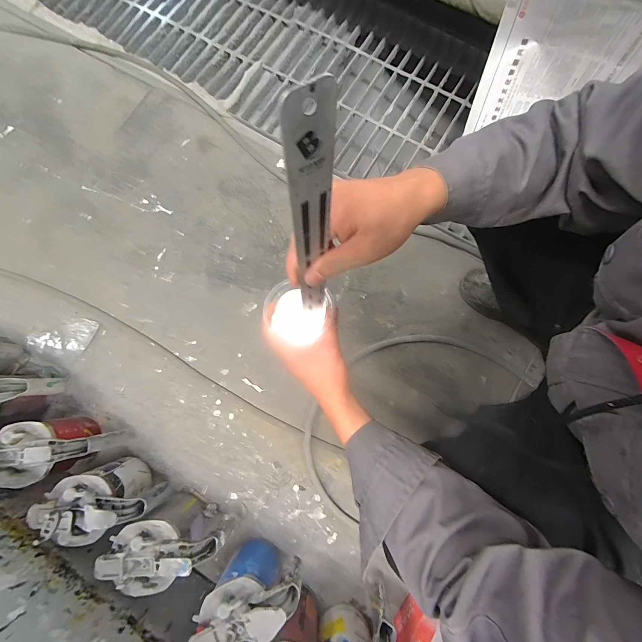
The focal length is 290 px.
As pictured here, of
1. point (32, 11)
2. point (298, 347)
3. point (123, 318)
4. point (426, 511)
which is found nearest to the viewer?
point (426, 511)

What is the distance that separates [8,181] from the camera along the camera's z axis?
799 mm

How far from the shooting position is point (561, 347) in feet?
1.192

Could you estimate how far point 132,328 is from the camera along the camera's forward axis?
0.707m

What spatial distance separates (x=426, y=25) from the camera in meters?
0.872

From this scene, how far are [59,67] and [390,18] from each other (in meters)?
1.002

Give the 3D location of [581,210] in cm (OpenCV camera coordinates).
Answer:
(26.9, -11.4, 30.4)

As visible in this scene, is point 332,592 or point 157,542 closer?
point 157,542

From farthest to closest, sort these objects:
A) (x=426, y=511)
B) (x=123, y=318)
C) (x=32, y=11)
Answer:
1. (x=32, y=11)
2. (x=123, y=318)
3. (x=426, y=511)

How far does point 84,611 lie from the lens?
1.430 ft

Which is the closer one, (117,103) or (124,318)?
(124,318)

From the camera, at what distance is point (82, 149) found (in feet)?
2.668

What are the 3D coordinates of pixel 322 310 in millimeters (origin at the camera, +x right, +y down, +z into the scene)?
(2, -14, 398)

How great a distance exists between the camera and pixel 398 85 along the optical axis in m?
0.950

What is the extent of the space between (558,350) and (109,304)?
88.8 centimetres

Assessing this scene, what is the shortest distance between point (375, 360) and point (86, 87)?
3.685 feet

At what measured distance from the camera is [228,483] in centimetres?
63.8

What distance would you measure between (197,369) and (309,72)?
877mm

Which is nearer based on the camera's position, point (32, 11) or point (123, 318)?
point (123, 318)

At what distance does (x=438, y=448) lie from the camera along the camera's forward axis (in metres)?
0.419

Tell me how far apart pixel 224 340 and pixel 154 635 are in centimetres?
50.9

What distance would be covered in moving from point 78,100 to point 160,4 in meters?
0.410

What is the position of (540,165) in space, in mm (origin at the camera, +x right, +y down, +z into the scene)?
(210, -149, 283)
